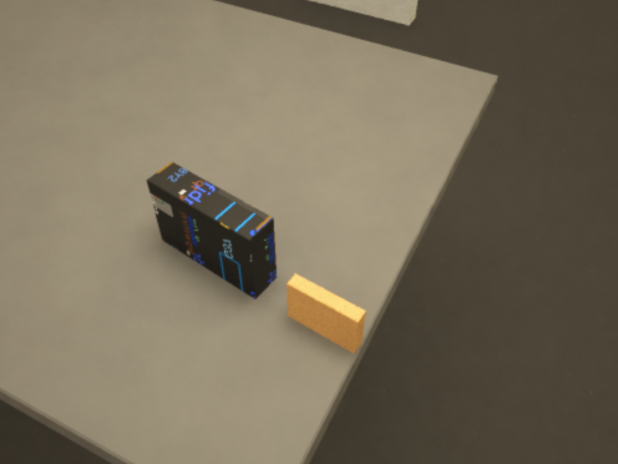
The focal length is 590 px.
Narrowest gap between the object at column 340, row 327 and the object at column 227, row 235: 3.5cm
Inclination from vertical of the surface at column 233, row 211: 90 deg
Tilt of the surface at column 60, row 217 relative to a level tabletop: 0 deg
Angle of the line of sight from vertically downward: 42 deg
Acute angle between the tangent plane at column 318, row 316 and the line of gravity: 0 deg
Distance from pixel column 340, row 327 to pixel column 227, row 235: 12.5cm
